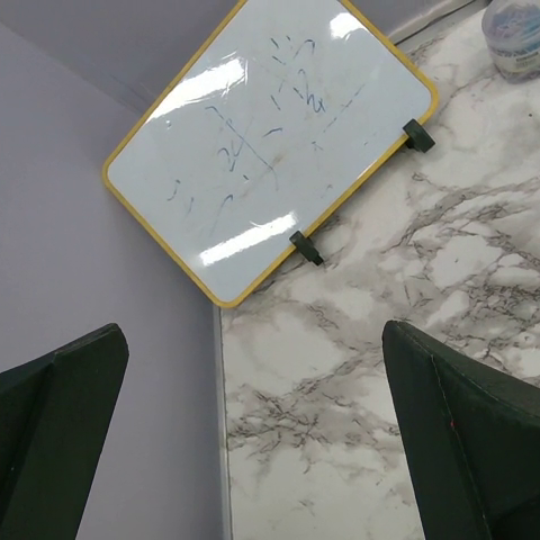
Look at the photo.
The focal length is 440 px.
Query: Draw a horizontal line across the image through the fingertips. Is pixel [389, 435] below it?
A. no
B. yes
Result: B.
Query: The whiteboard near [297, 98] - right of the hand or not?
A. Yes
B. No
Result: A.
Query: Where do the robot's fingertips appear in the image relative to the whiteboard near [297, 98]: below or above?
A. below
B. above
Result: A.
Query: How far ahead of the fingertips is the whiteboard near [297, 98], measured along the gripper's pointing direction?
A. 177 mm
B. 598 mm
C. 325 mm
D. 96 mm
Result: C.
